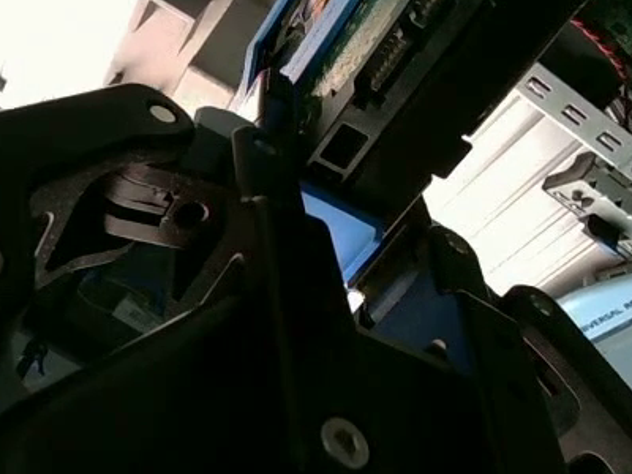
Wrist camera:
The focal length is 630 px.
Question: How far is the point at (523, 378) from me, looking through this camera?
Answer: 9.8 cm

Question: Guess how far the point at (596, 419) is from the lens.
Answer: 11.1 cm

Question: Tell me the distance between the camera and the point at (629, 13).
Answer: 39.9 cm

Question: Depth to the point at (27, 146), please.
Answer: 8.5 cm

